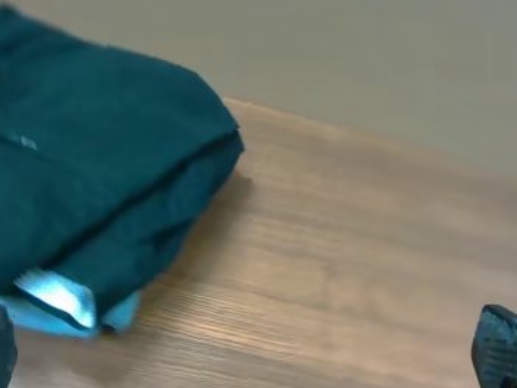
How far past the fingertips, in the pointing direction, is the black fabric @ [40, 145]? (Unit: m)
0.214 m forward.
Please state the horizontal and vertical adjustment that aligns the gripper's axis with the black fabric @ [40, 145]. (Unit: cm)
Move 13.7 cm left and 5.6 cm down.
